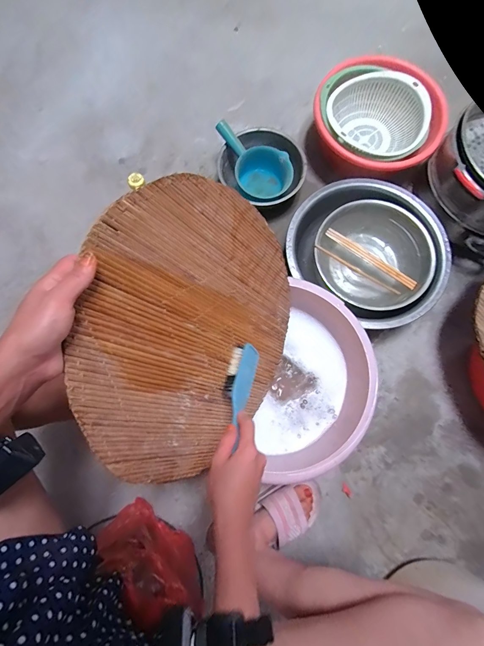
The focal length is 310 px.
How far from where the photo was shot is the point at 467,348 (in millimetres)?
720

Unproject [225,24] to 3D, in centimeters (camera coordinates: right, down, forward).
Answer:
(-5.1, -90.6, 94.8)

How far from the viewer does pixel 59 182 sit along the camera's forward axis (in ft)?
2.672

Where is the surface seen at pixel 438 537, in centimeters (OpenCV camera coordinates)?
(40.9, 44.6, 64.7)

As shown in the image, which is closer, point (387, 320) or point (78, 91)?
point (387, 320)

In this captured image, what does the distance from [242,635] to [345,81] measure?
104.2 cm

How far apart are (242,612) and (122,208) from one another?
41.2cm

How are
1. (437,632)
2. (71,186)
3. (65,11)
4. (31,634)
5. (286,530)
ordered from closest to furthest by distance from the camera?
(31,634)
(437,632)
(286,530)
(71,186)
(65,11)

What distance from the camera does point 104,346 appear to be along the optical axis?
32.1cm

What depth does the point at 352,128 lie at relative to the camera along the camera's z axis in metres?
0.845

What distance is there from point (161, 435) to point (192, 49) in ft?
3.474

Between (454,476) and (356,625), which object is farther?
(454,476)

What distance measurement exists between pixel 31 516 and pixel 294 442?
44.3 cm

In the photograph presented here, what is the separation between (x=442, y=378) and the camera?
0.733m

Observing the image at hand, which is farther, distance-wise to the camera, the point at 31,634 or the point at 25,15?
the point at 25,15

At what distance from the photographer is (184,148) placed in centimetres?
85.5

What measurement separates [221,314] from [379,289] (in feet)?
1.508

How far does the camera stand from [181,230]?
15.44 inches

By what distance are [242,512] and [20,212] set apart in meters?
0.860

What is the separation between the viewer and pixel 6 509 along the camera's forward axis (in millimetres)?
317

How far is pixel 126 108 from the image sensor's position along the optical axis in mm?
852

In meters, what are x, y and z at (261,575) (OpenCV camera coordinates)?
(0.030, 0.387, 0.478)

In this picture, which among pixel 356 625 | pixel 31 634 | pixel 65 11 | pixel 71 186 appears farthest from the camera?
pixel 65 11
